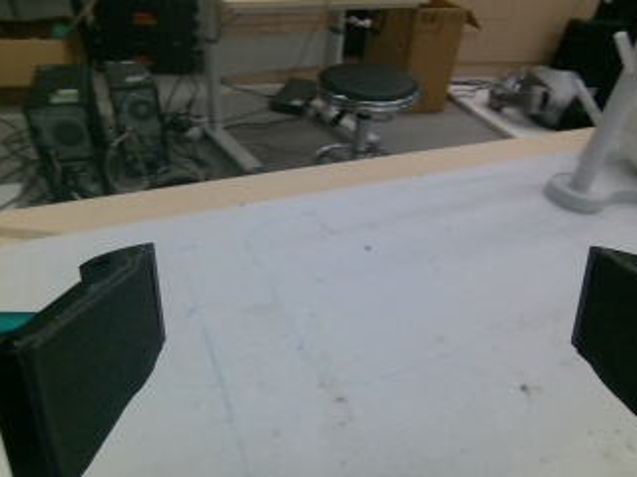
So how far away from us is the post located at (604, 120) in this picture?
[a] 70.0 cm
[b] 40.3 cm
[b] 40.3 cm
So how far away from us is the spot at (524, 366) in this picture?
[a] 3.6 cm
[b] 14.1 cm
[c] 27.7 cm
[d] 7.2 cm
[c] 27.7 cm
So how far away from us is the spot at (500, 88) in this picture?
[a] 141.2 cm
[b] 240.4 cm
[b] 240.4 cm
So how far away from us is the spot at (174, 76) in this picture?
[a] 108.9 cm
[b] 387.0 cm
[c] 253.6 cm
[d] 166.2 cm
[c] 253.6 cm
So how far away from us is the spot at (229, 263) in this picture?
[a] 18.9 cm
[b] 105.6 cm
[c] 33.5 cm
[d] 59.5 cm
[c] 33.5 cm
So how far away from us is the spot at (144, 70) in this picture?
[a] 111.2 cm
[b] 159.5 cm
[b] 159.5 cm
